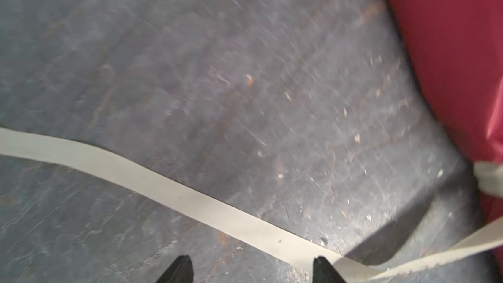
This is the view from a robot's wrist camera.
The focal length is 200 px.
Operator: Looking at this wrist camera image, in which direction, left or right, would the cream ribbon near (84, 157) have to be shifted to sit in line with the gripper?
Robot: right
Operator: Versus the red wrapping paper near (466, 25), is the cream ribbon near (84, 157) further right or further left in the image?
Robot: left
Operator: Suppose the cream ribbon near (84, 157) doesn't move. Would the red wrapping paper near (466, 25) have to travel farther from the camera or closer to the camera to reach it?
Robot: farther
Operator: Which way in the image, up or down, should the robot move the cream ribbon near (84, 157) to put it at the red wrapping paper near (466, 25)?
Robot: up
